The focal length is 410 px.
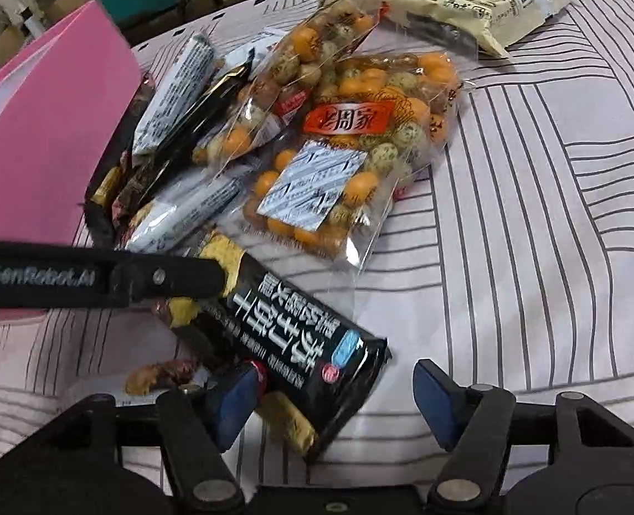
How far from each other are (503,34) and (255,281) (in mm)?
214

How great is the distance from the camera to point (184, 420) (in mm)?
78

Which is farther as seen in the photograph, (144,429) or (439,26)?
(439,26)

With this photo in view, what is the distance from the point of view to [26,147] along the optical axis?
0.242 meters

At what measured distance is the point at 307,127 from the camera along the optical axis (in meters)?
0.223

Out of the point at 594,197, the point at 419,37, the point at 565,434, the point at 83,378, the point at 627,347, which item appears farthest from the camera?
the point at 419,37

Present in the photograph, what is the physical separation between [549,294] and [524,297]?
11 mm

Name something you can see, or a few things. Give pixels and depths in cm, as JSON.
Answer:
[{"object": "black cracker packet", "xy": [285, 337], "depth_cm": 15.9}, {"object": "pink box", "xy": [26, 143], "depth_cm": 24.2}]

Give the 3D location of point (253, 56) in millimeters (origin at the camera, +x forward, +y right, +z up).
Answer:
(269, -46, 143)

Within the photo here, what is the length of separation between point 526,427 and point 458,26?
0.786 ft

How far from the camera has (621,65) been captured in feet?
0.656

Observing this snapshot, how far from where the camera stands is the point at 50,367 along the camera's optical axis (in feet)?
0.745

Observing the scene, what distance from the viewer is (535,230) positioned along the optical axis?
16.8 cm

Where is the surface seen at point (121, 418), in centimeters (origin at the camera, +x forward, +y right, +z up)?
(8.2, -4.5, -3.6)

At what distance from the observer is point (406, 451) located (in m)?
0.142

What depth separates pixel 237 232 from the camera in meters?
0.219

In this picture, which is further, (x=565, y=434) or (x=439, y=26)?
(x=439, y=26)
